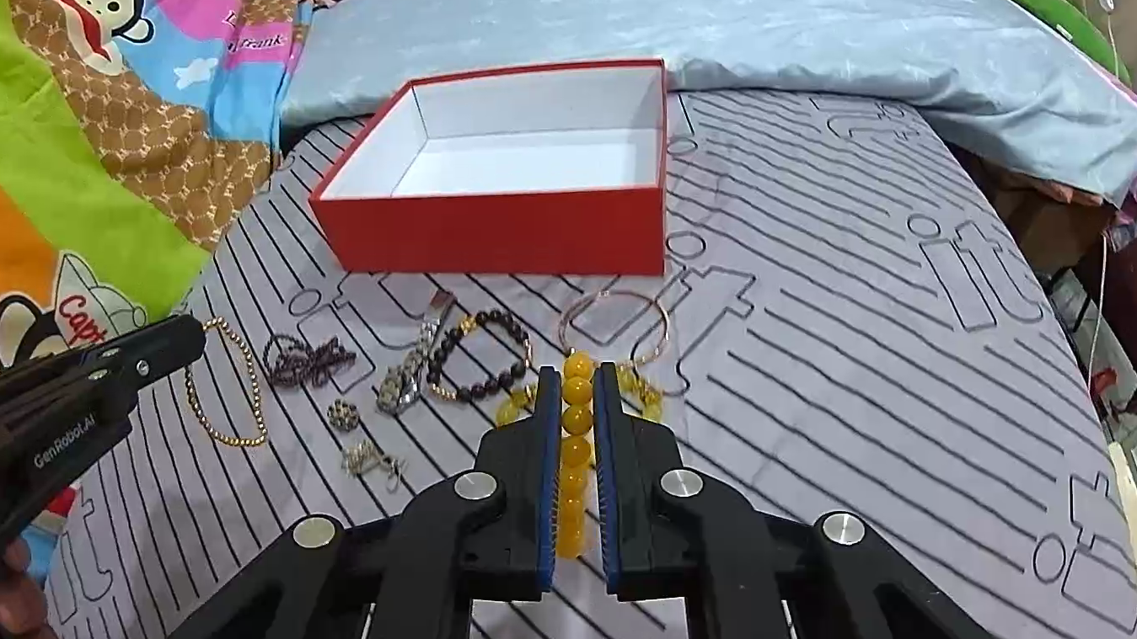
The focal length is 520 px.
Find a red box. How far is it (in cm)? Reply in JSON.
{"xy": [535, 170], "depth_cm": 41.4}
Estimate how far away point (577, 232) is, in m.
0.297
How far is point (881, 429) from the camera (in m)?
0.219
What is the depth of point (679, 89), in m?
0.481
